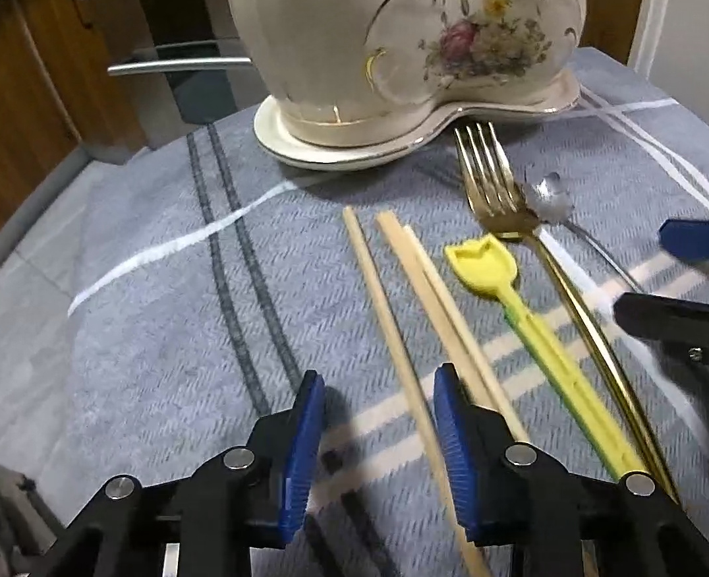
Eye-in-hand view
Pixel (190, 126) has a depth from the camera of 839 millimetres.
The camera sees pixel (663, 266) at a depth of 143 millimetres.
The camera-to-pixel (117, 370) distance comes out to 144 millimetres.
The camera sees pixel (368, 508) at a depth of 109 millimetres.
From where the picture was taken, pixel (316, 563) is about 100 millimetres away.
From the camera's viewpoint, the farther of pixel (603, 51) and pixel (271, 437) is pixel (603, 51).
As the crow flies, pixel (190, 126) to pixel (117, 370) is 857 millimetres.
